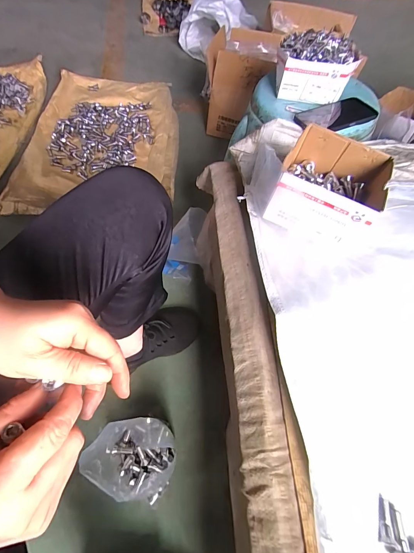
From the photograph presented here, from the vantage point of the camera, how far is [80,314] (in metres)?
0.21

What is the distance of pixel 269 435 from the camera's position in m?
0.34

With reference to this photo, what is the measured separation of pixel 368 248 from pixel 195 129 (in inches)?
36.58

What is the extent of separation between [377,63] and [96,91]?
1326mm

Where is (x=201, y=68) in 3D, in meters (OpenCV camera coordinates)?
(-0.031, -1.039, 1.436)

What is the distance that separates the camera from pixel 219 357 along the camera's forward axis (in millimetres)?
663

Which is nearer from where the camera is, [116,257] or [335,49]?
[116,257]

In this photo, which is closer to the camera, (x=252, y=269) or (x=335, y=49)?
(x=252, y=269)

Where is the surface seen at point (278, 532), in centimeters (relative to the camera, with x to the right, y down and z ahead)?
(6.8, 24.5, 30.1)

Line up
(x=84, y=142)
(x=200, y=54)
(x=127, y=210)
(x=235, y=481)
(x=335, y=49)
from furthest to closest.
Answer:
(x=200, y=54), (x=84, y=142), (x=335, y=49), (x=235, y=481), (x=127, y=210)

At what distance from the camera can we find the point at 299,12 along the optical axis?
3.519ft

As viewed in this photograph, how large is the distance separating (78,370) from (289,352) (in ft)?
0.78

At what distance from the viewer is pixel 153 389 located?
0.63 m

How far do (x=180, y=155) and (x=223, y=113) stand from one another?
20.5 cm

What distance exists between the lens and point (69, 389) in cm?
20.5

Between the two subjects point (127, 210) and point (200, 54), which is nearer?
point (127, 210)

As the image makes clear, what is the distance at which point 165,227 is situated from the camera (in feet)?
1.27

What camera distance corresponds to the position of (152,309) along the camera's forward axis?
53.3 cm

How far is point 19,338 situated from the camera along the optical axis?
0.621ft

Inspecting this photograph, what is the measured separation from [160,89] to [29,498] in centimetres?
140.9

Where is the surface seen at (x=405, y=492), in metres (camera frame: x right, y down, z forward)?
(0.197, 0.215, 0.319)

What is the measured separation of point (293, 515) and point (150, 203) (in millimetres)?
361

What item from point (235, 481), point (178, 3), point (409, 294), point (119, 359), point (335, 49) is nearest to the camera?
point (119, 359)
